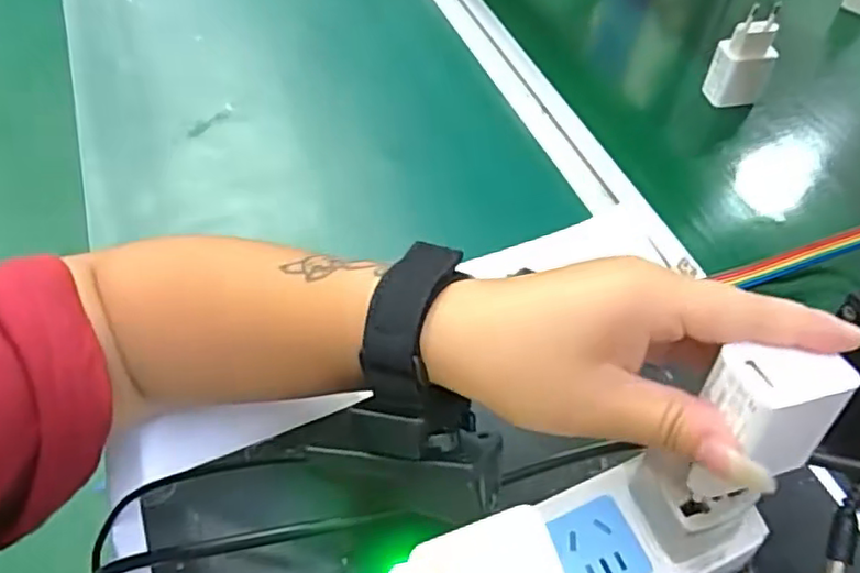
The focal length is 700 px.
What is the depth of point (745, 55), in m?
0.513
